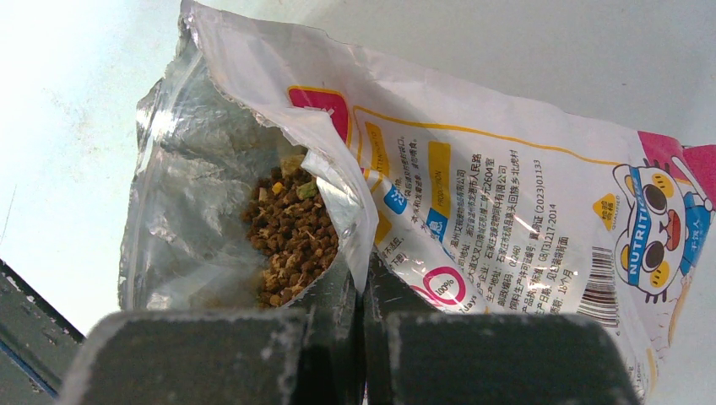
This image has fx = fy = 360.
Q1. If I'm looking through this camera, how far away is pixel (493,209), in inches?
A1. about 5.8 in

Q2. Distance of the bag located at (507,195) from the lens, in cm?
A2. about 14.7 cm

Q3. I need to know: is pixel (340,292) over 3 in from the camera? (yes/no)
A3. yes

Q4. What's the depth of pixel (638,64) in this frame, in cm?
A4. about 27.9 cm

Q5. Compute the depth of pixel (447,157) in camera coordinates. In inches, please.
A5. about 5.7 in

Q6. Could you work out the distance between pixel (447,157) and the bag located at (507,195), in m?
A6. about 0.030 m

